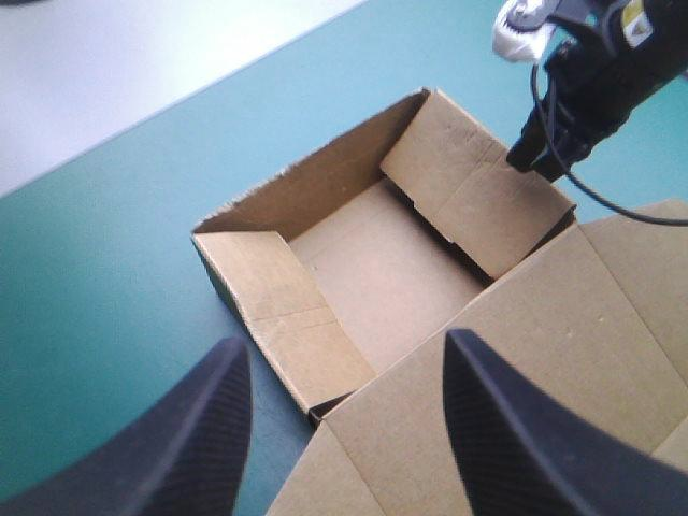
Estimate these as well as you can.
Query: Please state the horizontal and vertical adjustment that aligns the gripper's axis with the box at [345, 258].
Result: right by 0.008 m / down by 0.150 m
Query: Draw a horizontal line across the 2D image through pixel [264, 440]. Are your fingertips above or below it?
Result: above
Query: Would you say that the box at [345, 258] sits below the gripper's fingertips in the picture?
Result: no
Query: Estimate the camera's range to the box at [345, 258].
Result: 0.551 m
